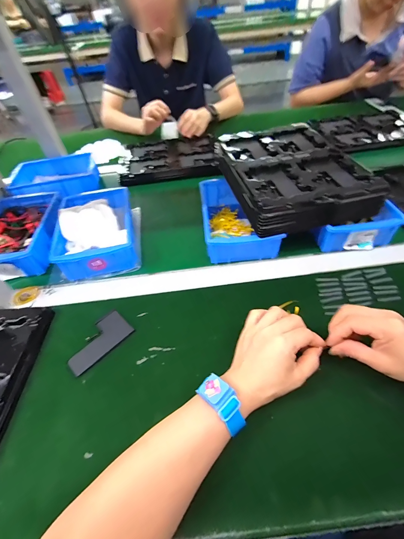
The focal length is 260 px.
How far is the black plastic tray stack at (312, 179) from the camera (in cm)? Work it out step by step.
Opposite edges: (240, 206), (386, 181)
Physical span ≈ 28.1 cm
Apparent span = √((386 - 240)² + (206 - 181)²) = 148 px
Distance = focal length · physical span / apparent span = 260 · 28.1 / 148 = 49.4 cm
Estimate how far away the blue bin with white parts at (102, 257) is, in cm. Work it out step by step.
Opposite edges: (96, 190), (96, 277)
Physical span ≈ 16.9 cm
Apparent span = 277 - 190 = 87 px
Distance = focal length · physical span / apparent span = 260 · 16.9 / 87 = 50.5 cm
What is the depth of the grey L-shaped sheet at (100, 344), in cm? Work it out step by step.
Opposite edges: (68, 367), (125, 319)
Physical span ≈ 10.8 cm
Apparent span = √((125 - 68)² + (367 - 319)²) = 75 px
Distance = focal length · physical span / apparent span = 260 · 10.8 / 75 = 37.4 cm
